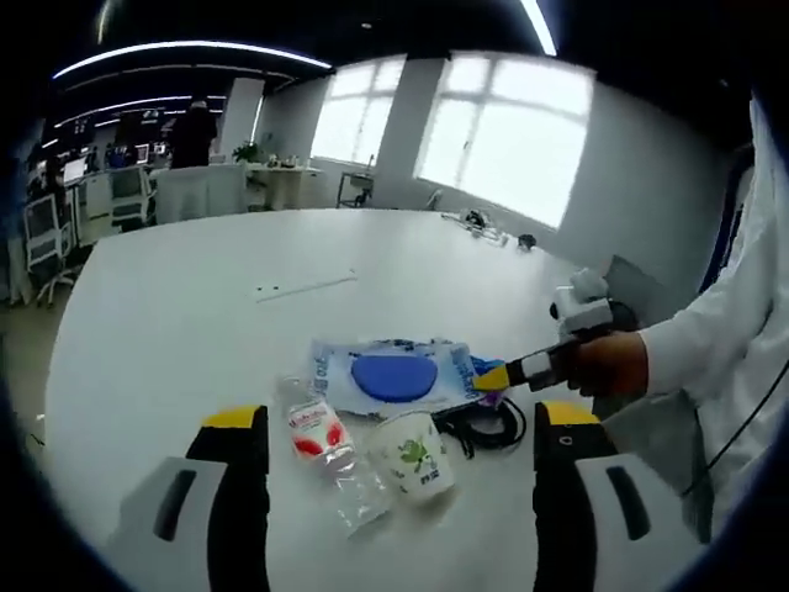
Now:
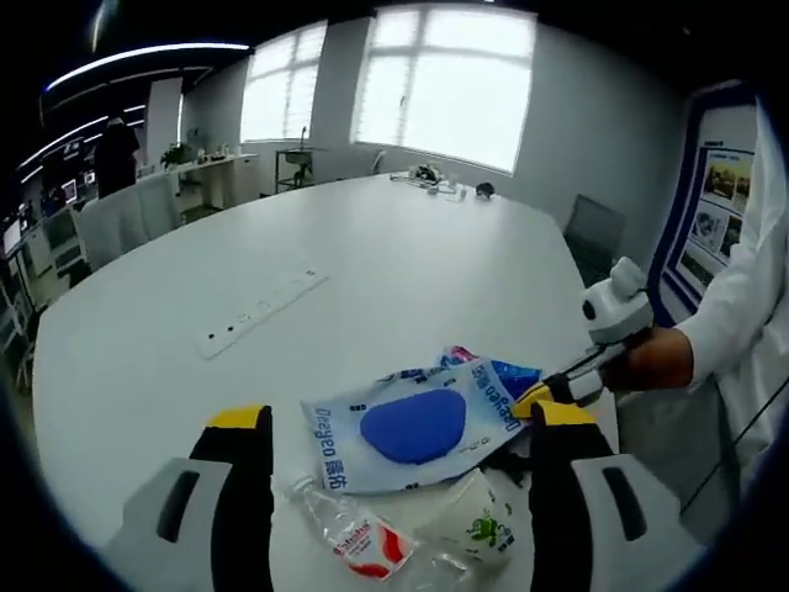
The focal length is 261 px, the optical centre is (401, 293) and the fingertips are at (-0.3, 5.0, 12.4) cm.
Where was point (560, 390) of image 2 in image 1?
[515, 369]
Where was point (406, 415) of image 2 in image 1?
[388, 367]
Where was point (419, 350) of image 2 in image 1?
[418, 332]
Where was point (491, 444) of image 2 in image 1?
[448, 403]
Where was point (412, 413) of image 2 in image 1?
[393, 367]
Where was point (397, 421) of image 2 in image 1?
[380, 369]
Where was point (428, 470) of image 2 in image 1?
[391, 407]
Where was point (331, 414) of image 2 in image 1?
[334, 353]
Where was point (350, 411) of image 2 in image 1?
[348, 355]
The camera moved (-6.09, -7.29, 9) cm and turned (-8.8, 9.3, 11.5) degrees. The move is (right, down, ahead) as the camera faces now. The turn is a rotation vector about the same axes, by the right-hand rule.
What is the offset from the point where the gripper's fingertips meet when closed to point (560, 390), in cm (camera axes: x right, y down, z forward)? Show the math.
Same point in image 1: (515, 369)
Lens distortion: too large to triangulate
Estimated depth ≈ 20.1 cm
Right of the camera ≈ 15.1 cm
Down from the camera ≈ 9.2 cm
From the fingertips = (right, down, depth) − fingertips = (15.1, 9.2, 20.1) − (-0.3, 5.0, 12.4) = (15.4, 4.2, 7.7) cm
Between the fingers? no
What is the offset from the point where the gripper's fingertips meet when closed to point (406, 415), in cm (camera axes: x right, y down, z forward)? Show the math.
Same point in image 1: (388, 367)
Lens distortion: too large to triangulate
Estimated depth ≈ 24.3 cm
Right of the camera ≈ 0.5 cm
Down from the camera ≈ 12.3 cm
From the fingertips = (right, down, depth) − fingertips = (0.5, 12.3, 24.3) − (-0.3, 5.0, 12.4) = (0.8, 7.3, 11.9) cm
Between the fingers? no
